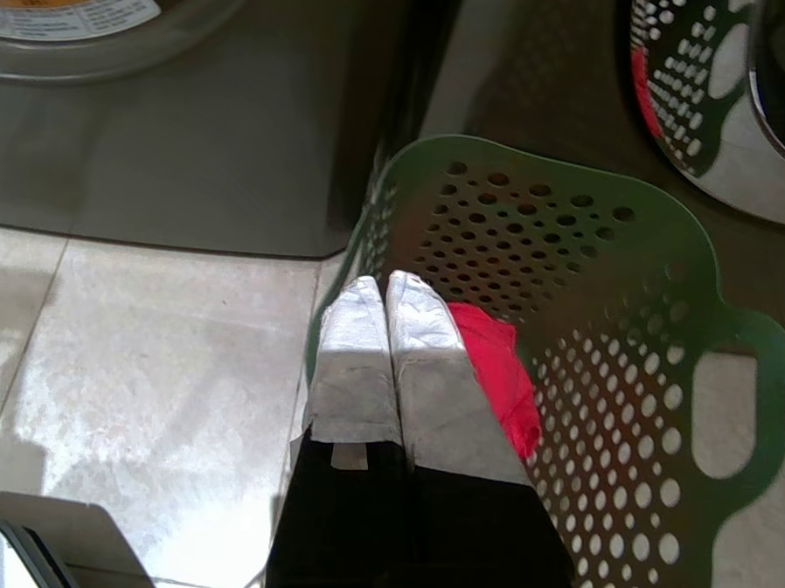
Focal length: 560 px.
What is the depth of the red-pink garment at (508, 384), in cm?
67.6
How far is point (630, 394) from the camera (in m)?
0.538
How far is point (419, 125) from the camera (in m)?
0.518
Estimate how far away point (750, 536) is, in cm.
72.0
